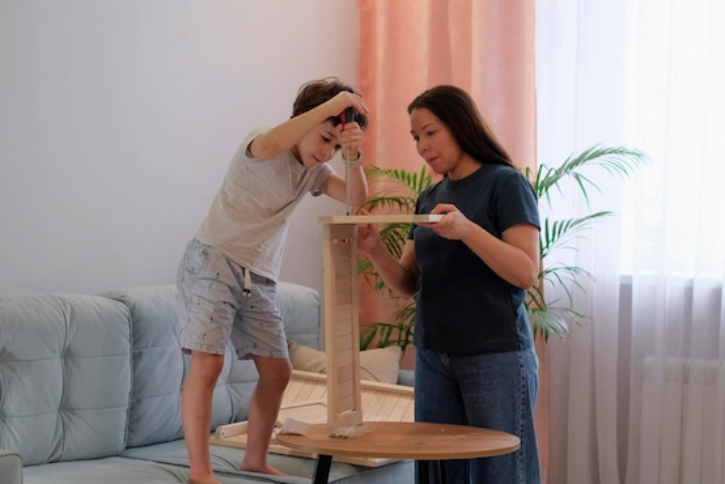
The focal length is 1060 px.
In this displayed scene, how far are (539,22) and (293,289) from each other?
1.36 meters

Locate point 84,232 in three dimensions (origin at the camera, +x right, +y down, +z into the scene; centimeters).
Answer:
(-86, -3, 328)

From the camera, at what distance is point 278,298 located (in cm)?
356

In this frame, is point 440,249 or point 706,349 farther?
point 706,349

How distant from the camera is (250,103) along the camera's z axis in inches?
153

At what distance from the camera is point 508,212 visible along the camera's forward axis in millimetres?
2209

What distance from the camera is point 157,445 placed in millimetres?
3111

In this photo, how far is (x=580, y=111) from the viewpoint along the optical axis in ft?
12.6

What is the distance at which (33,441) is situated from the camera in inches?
108

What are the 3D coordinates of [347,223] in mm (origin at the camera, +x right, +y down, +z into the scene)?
(-31, -39, 2197)

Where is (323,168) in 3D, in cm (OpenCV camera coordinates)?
(-10, -19, 265)

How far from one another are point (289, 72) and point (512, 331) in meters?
2.13

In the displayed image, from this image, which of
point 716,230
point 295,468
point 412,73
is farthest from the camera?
point 412,73

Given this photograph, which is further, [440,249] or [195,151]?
[195,151]

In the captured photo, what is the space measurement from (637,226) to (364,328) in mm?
1119

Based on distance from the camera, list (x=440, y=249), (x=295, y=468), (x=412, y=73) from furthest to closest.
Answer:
(x=412, y=73) → (x=295, y=468) → (x=440, y=249)

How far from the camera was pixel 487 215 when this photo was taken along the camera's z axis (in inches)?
88.1

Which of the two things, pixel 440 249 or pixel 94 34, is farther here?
pixel 94 34

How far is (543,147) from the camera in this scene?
3964 millimetres

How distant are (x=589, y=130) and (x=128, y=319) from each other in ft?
5.87

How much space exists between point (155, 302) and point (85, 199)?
0.42 meters

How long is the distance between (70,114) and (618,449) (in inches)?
87.1

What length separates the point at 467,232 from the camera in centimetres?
210
